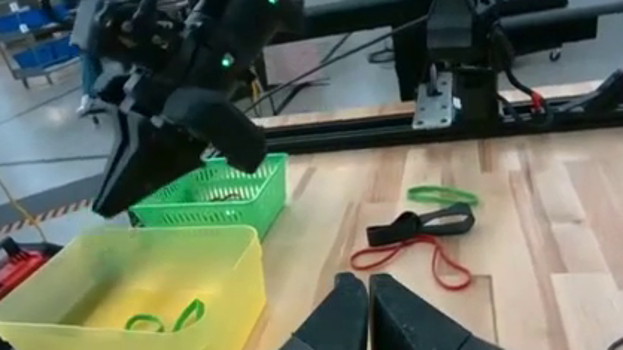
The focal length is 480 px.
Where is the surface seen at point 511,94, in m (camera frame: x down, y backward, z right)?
(-0.113, -0.680, 0.282)

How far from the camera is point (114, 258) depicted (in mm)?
456

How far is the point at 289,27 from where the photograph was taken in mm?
379

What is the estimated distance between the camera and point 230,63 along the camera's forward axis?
346mm

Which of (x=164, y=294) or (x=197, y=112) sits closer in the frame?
(x=197, y=112)

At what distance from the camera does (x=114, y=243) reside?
0.449m

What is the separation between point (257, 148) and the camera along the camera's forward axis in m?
0.301

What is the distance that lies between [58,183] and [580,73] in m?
3.524

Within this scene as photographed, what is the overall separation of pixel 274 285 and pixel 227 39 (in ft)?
0.695

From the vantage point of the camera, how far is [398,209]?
50.3 centimetres

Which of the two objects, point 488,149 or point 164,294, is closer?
point 164,294

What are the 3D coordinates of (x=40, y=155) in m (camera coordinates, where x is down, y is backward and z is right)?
(-0.152, -3.969, -2.192)

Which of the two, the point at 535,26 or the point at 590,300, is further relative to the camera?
the point at 535,26

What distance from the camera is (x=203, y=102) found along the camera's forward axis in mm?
276

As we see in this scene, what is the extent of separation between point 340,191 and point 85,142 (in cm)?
398.8

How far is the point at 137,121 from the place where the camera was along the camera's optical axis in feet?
1.049

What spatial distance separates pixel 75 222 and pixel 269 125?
228.3cm
